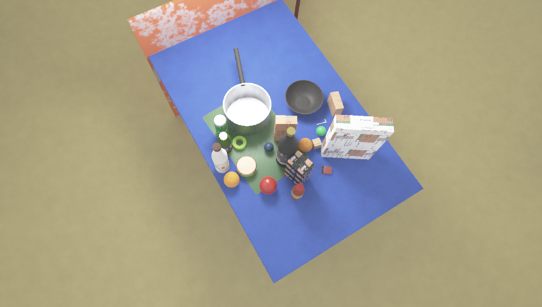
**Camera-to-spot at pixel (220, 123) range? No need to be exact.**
approx. 1.4m

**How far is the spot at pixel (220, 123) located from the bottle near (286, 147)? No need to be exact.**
approx. 0.3m

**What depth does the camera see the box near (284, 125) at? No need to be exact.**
approx. 1.4m

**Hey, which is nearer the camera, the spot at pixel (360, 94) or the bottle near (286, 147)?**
the bottle near (286, 147)

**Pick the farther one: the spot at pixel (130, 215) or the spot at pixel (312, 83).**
the spot at pixel (130, 215)

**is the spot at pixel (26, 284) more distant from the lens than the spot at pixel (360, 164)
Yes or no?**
yes

